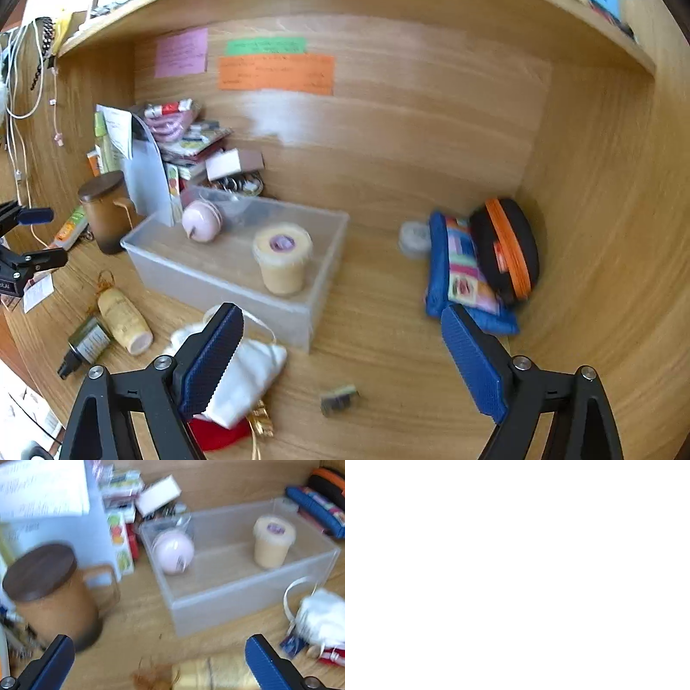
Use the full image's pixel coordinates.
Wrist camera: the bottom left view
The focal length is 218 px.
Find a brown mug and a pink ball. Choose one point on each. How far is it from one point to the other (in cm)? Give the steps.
Brown mug: at (54, 592), depth ≈ 18.1 cm
Pink ball: at (174, 553), depth ≈ 30.2 cm
Offset across the image ≈ 12.4 cm
Depth offset = 30.2 - 18.1 = 12.1 cm
Total distance = √(offset across the image² + depth offset²) = √(12.4² + 12.1²) = 17.3 cm
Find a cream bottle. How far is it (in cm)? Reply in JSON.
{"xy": [214, 678], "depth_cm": 19.0}
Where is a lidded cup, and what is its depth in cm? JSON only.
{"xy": [272, 540], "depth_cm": 27.7}
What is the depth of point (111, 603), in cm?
26.1
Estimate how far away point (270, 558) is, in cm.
30.2
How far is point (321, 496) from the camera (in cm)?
38.0
